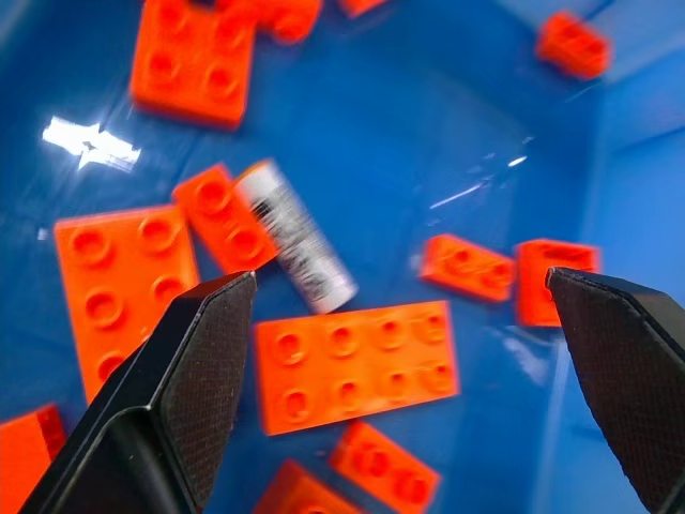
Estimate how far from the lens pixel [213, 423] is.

about 74 millimeters

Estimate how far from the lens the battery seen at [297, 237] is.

about 136 millimeters

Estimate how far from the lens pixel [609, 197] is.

about 187 millimeters

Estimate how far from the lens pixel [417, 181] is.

about 170 millimeters

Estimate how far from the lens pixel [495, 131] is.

about 191 millimeters

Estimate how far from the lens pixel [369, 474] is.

about 131 millimeters

